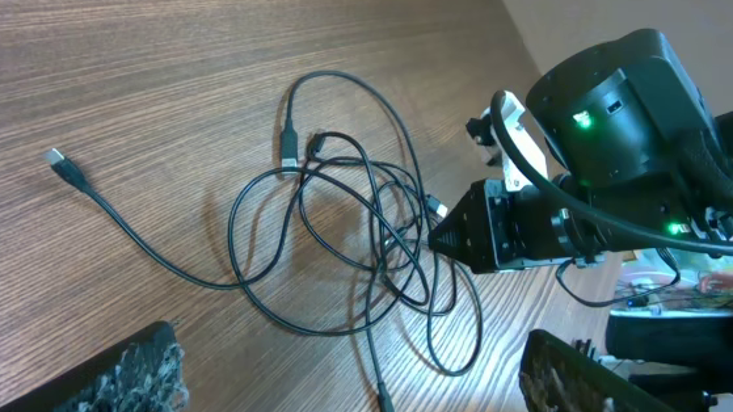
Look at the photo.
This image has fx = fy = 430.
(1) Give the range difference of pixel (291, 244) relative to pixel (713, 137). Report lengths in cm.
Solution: 12.5 centimeters
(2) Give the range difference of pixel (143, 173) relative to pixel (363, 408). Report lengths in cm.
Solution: -6.3 centimeters
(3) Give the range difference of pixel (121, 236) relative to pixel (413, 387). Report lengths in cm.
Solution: -12.5 centimeters
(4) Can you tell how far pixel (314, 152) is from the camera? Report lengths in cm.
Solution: 37.8 centimeters
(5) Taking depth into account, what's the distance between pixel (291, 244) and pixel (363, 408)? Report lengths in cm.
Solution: 14.1 centimeters
